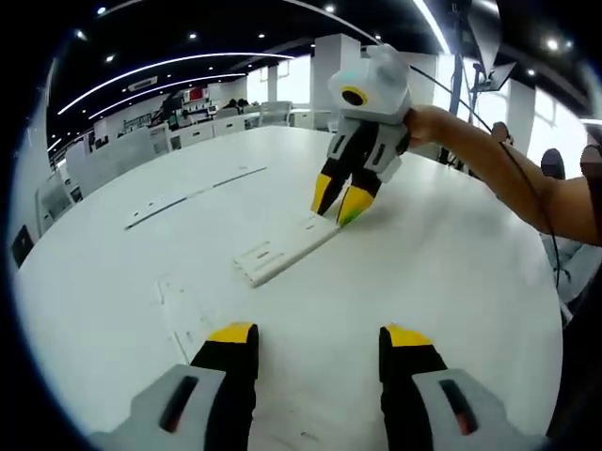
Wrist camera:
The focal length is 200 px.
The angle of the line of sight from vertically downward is 54°.
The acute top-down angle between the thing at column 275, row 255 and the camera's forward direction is 48°.
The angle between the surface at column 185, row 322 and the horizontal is 0°.
